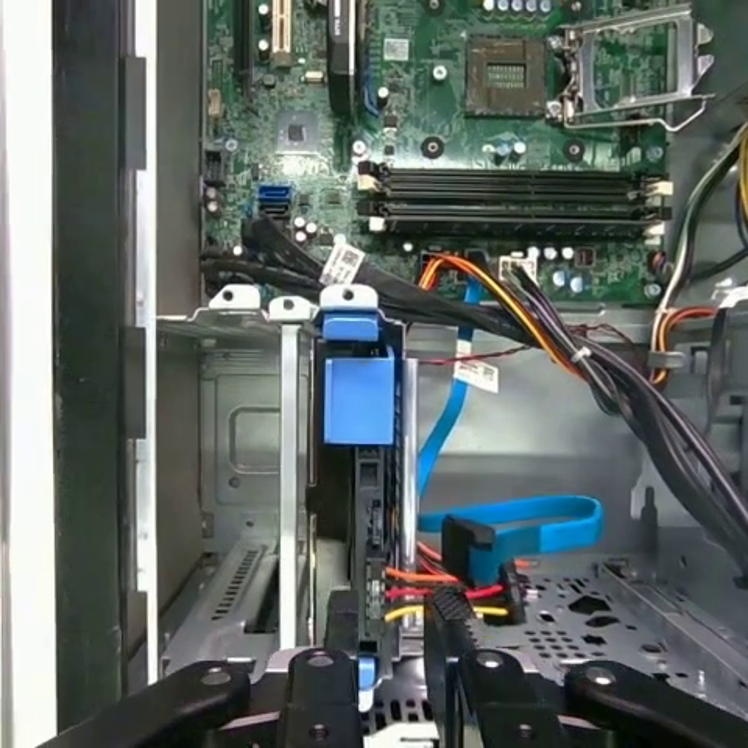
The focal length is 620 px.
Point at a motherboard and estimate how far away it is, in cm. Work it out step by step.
Pixel: (395, 128)
Edge pixels: (205, 144), (666, 153)
Apparent span = sqrt((666 - 205)**2 + (153 - 144)**2) = 461 px
Physical span ~ 24.5 cm
Depth = focal length * physical span / apparent span = 620 * 24.5 / 461 = 33.0 cm
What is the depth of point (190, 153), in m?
0.30
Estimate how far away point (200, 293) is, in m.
0.33
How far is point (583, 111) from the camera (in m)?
0.32
